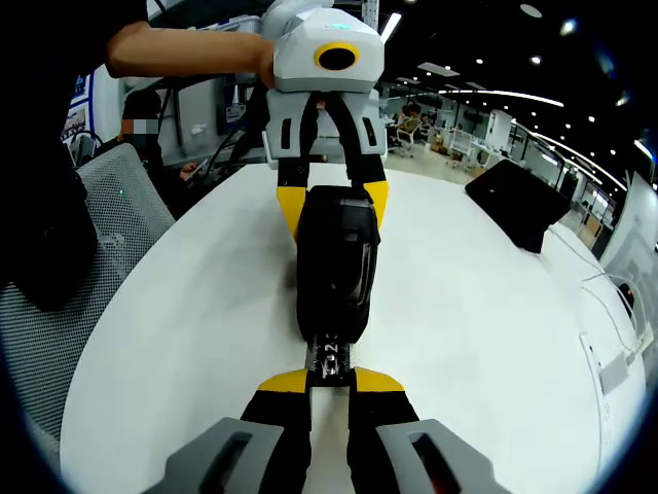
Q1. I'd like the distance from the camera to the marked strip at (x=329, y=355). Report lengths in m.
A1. 0.123

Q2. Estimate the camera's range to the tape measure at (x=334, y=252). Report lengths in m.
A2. 0.109

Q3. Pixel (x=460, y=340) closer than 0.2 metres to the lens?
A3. Yes

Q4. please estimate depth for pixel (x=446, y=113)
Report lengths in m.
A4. 3.981

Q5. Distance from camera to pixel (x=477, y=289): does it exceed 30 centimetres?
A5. No

